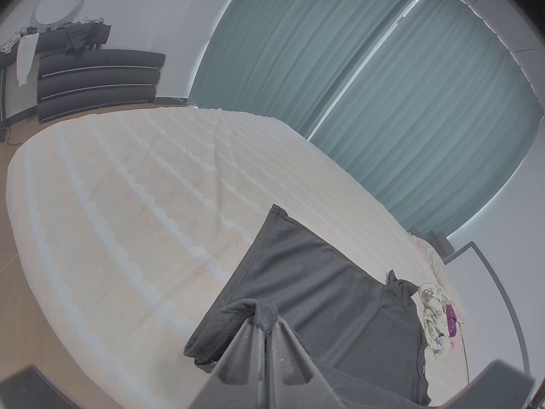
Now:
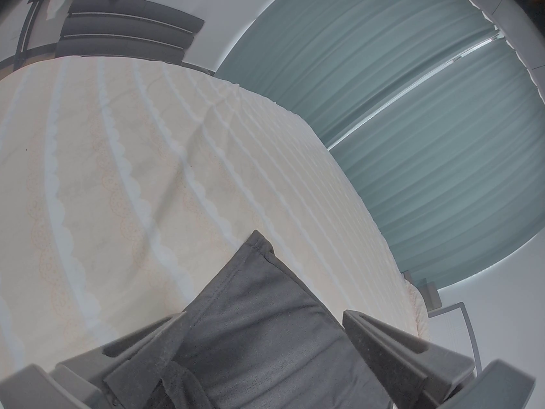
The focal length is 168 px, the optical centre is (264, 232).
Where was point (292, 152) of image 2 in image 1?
[279, 151]
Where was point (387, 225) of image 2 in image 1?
[381, 191]
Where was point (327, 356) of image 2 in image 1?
[345, 277]
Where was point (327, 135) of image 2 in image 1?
[304, 126]
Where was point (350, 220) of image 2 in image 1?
[341, 192]
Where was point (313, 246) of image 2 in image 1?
[313, 211]
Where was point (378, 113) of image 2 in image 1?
[343, 94]
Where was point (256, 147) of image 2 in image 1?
[253, 155]
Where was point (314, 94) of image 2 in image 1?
[282, 94]
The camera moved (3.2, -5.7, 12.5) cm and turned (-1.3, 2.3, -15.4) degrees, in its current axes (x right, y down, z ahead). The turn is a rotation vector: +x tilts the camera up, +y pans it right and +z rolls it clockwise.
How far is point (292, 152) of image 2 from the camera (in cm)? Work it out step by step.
In image 1: (279, 151)
Lens distortion: too large to triangulate
Estimated depth ~ 50.0 cm
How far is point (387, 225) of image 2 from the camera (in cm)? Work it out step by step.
In image 1: (381, 191)
Lens distortion: too large to triangulate
Estimated depth ~ 128.5 cm
